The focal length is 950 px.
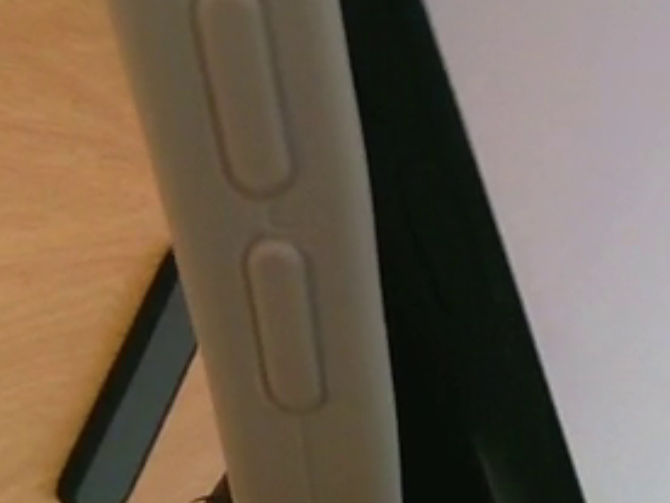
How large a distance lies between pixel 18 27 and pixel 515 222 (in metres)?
0.486

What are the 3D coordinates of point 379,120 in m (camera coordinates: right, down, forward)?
(0.003, -0.009, 0.062)

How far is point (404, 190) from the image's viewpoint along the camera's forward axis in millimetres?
63

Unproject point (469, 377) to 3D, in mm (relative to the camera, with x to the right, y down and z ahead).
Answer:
(9, 9, 67)

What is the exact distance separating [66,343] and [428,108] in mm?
418

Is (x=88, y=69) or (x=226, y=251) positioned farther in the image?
(x=88, y=69)

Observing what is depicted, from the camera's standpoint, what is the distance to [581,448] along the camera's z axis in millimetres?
748

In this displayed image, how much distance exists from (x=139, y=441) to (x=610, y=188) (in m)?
0.400

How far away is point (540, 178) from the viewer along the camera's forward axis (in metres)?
0.741

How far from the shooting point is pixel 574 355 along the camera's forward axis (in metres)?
0.743

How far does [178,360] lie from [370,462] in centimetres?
50.7

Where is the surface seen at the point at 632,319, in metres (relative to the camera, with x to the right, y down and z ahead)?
(0.226, 0.051, 0.729)

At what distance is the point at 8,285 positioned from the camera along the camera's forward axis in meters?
0.392

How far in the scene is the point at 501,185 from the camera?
749 millimetres

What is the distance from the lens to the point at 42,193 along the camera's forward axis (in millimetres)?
390

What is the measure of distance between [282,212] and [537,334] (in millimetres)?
716

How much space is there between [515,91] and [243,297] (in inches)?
27.97

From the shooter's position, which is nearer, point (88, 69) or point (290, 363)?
point (290, 363)

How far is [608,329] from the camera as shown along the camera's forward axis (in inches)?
28.92

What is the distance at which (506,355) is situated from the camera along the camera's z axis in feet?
0.222

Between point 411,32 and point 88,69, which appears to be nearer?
point 411,32
